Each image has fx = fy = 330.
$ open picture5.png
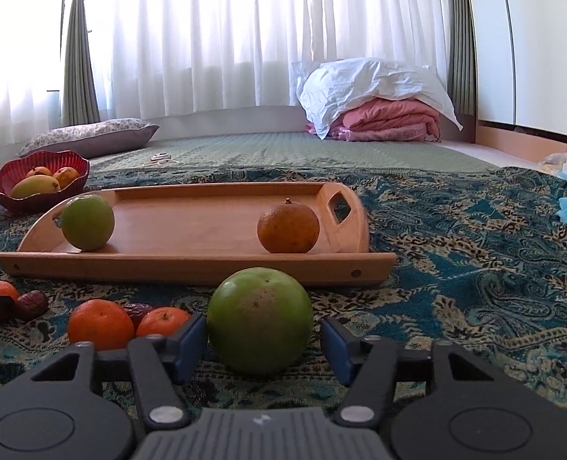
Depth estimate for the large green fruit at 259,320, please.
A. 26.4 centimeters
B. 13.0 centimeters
B
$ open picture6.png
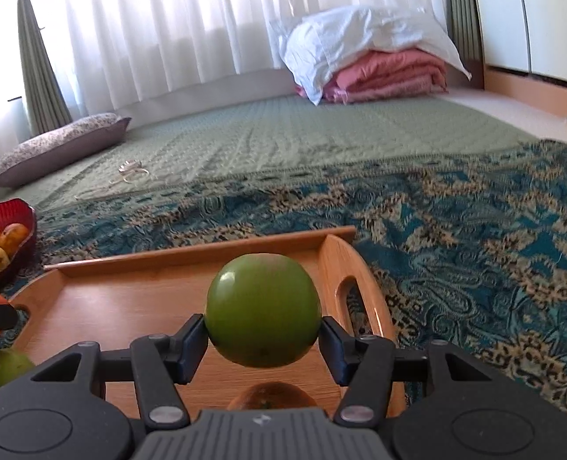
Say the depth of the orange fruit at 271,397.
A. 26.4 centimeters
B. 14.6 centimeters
B
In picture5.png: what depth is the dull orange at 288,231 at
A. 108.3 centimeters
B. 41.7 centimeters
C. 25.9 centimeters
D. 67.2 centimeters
C
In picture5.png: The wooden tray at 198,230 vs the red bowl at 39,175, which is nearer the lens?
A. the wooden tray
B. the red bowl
A
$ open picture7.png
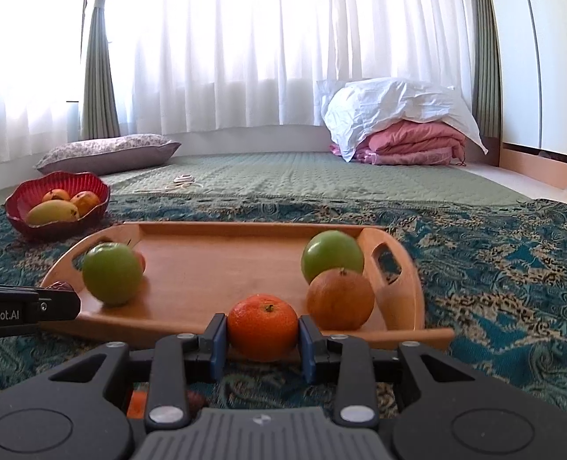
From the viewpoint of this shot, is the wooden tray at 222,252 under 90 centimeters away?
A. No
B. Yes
B
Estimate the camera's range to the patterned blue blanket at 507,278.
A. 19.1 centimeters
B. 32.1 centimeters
B
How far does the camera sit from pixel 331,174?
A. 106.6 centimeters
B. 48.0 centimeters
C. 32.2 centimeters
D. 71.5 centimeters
A
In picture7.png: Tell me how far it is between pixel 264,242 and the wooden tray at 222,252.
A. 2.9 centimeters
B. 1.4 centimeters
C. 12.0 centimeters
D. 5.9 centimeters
D
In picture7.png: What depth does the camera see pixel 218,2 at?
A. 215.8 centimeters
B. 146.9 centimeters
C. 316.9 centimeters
B
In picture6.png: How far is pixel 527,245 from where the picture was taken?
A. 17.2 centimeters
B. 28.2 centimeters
B
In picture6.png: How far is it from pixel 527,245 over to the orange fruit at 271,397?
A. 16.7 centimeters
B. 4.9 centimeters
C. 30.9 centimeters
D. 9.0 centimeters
C
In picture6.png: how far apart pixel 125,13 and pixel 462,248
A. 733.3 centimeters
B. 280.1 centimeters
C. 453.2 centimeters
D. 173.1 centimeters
D
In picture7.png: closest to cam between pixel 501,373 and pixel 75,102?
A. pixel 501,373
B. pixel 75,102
A
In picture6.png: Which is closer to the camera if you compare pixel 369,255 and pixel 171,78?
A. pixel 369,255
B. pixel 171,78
A
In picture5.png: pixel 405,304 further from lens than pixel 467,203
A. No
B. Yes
A
